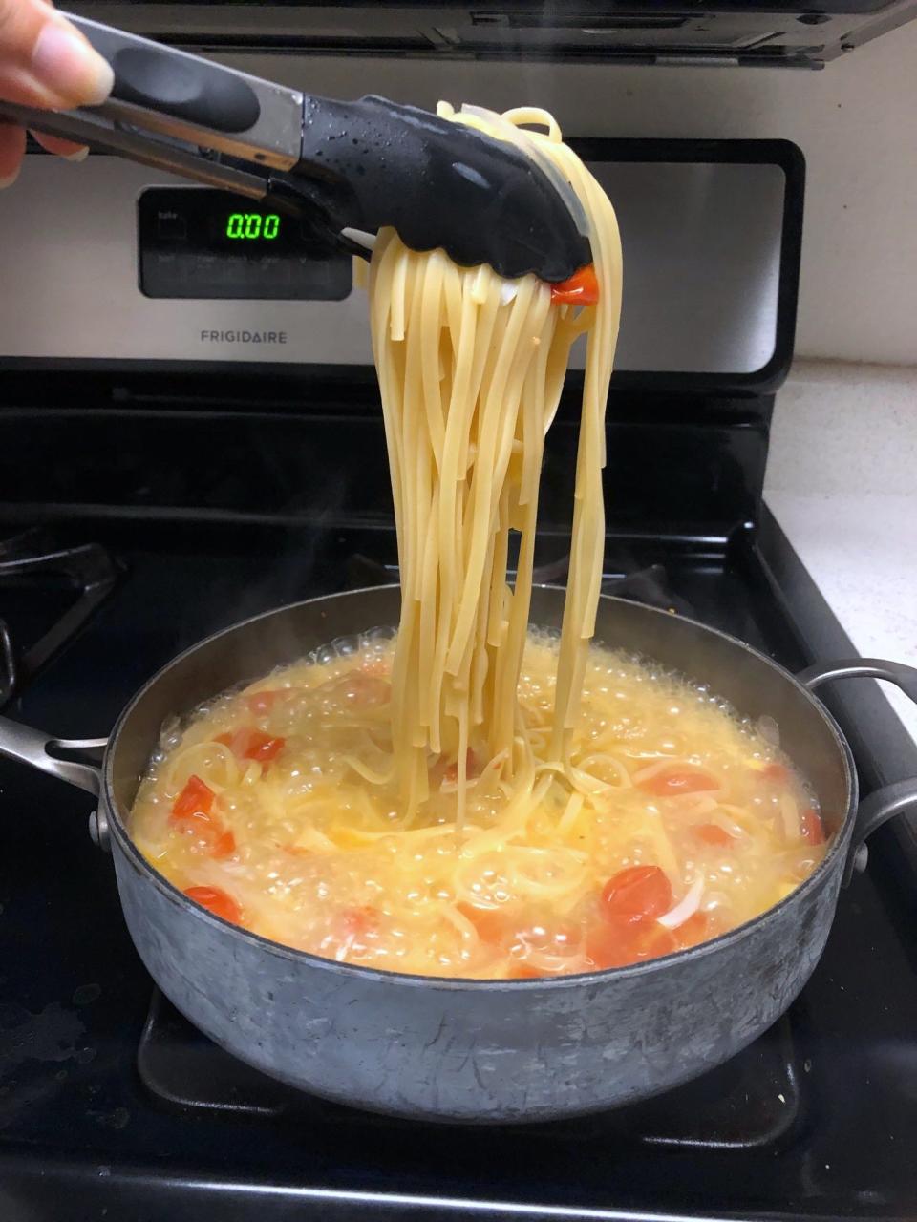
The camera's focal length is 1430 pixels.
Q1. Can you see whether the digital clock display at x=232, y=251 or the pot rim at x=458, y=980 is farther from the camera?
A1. It would be the digital clock display.

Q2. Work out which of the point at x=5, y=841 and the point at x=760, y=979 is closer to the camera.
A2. The point at x=760, y=979, by the look of it.

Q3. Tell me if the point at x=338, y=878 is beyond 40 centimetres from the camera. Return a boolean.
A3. True

